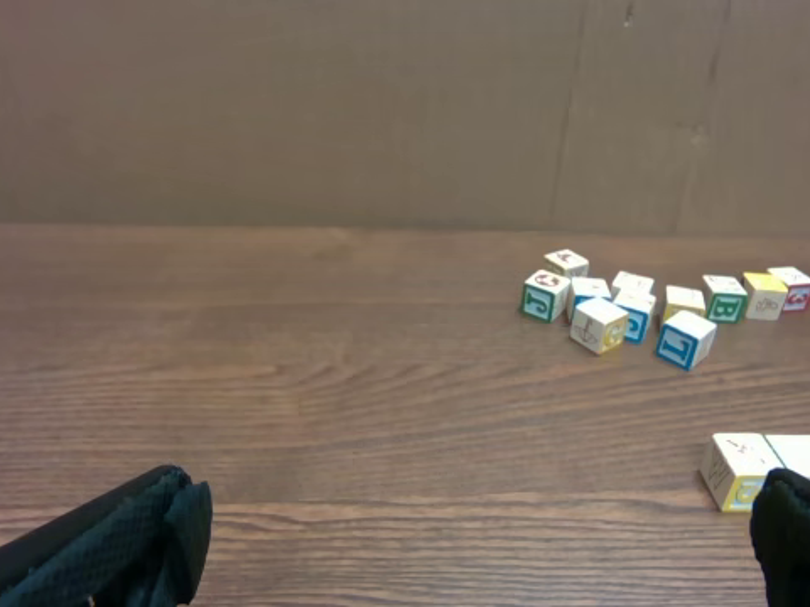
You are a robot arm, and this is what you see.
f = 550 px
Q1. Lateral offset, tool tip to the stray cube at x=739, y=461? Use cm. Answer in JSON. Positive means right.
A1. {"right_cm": 15}

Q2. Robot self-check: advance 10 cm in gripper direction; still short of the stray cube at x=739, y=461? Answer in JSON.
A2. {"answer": true}

